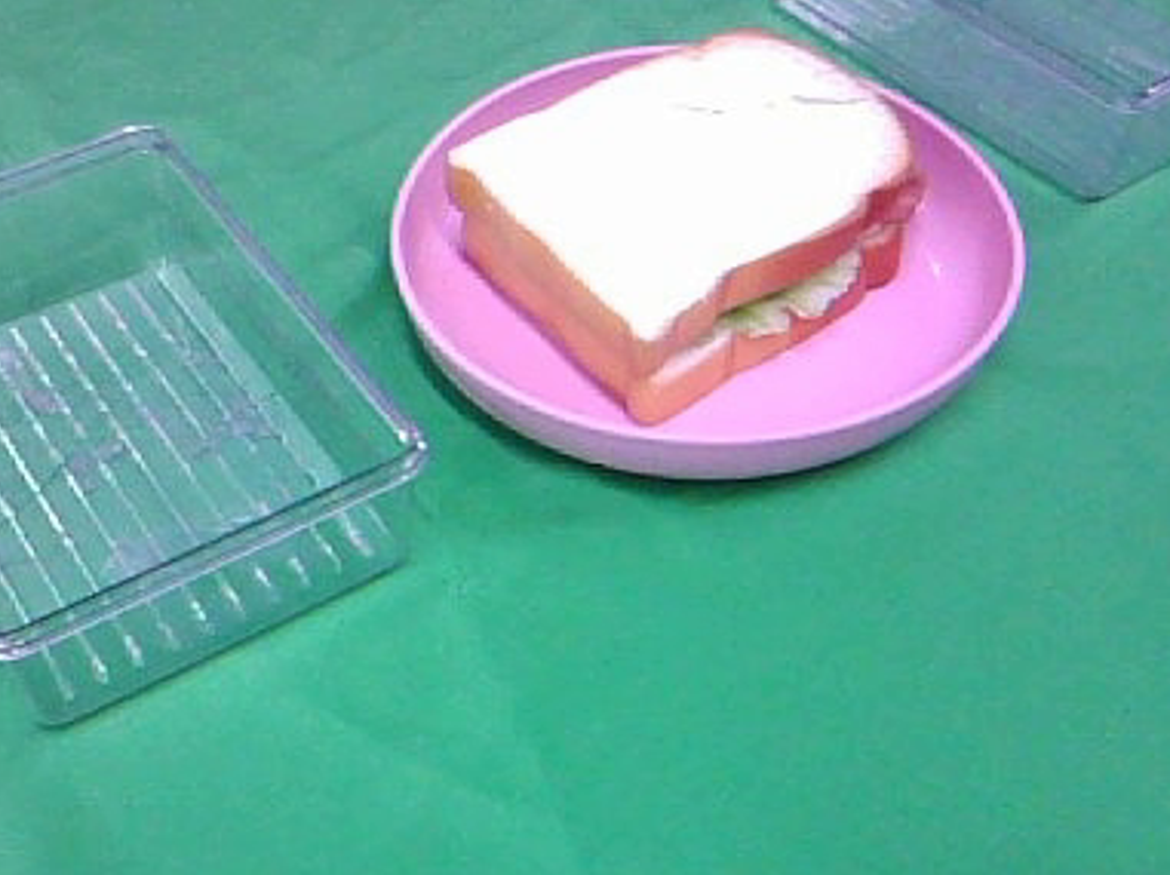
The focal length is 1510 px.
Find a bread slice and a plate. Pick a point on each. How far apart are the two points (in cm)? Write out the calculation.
Bread slice: pixel (707, 201), depth ~ 49.2 cm
Plate: pixel (846, 391), depth ~ 49.7 cm
Offset across the image ~ 7.6 cm
Depth offset = 49.7 - 49.2 = 0.5 cm
Distance = sqrt(offset across the image**2 + depth offset**2) = sqrt(7.6**2 + 0.5**2) = 7.6 cm
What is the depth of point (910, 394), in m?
0.459
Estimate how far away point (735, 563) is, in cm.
46.0
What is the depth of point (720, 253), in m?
0.479
